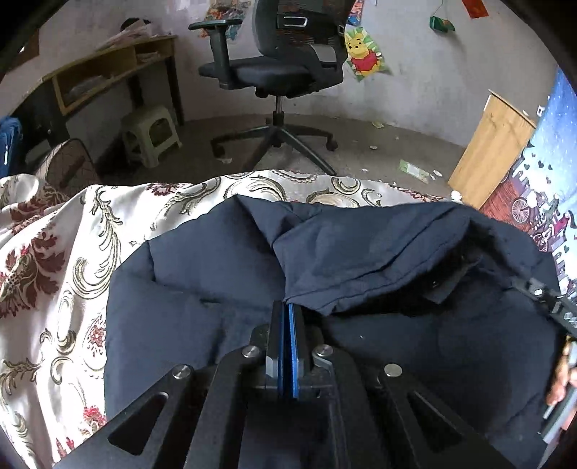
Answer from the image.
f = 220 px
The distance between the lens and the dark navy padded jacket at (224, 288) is 13 centimetres.
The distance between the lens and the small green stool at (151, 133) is 93 centimetres.
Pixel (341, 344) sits 10 centimetres from the camera.
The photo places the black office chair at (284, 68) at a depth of 52 centimetres.
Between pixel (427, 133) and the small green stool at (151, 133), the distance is 214 centimetres.
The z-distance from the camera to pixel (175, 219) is 21 centimetres.
